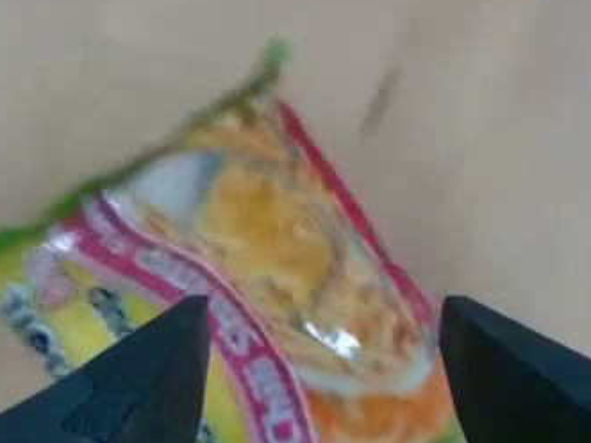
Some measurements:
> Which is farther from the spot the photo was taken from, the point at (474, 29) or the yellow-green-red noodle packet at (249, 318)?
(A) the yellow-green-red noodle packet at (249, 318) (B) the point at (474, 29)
(B)
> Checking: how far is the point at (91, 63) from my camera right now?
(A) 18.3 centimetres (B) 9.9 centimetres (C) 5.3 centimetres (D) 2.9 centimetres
(A)
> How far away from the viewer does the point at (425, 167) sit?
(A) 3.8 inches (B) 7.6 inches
(B)
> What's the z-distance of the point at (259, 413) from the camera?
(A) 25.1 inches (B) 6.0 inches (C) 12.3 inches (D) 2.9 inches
(B)
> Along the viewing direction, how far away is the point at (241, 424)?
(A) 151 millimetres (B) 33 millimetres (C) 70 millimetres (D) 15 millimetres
(A)
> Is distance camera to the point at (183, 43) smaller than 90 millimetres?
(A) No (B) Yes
(A)
